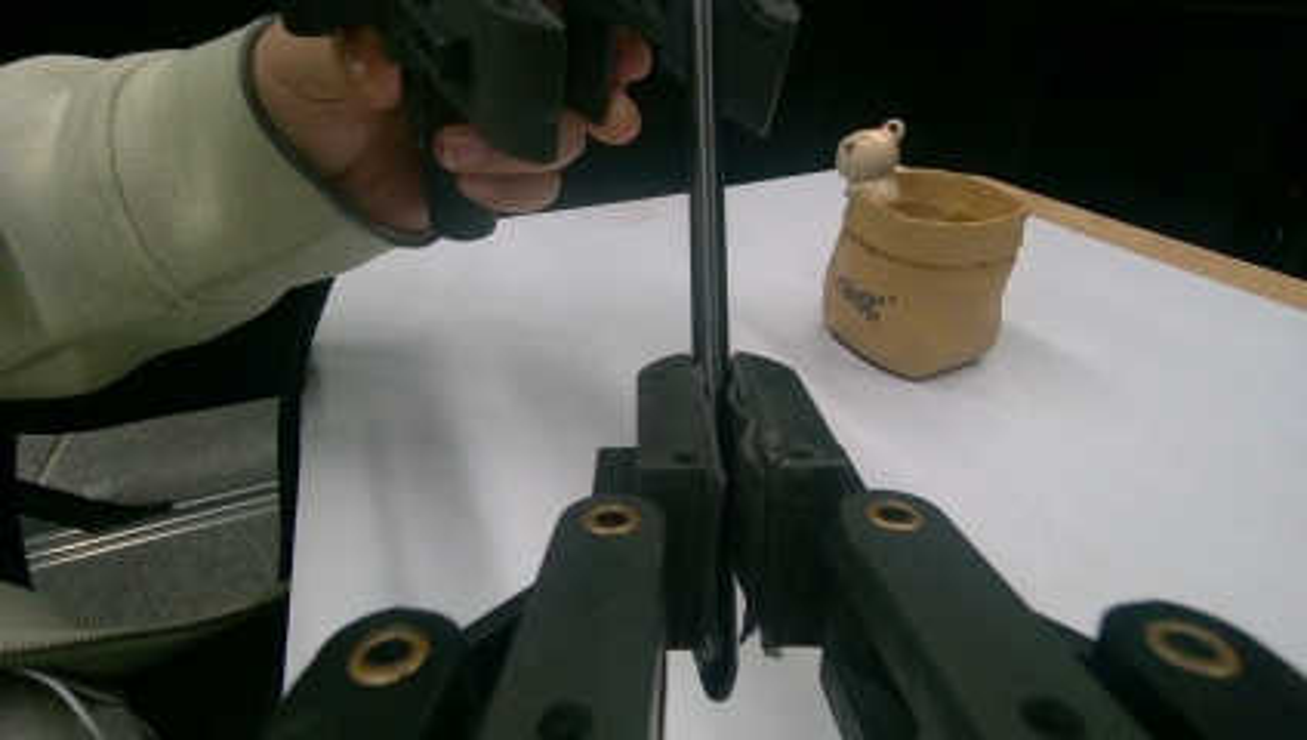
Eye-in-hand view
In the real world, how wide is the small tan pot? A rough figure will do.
74 millimetres

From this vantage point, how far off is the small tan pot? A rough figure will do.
283 millimetres

